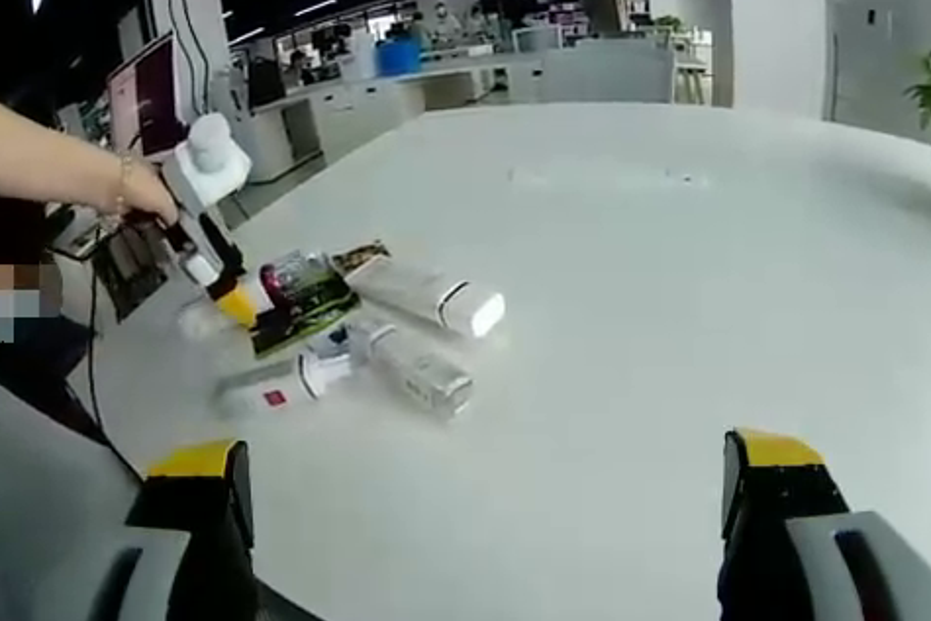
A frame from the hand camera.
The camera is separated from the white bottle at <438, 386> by 0.25 m.
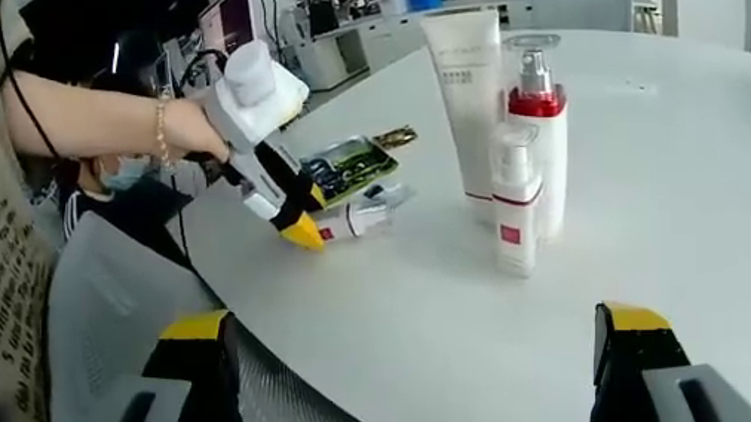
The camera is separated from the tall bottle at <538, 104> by 0.19 m.
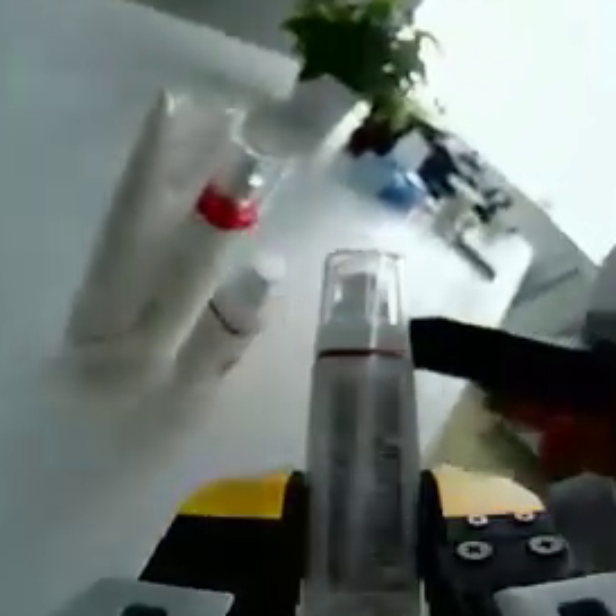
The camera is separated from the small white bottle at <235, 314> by 0.25 m.
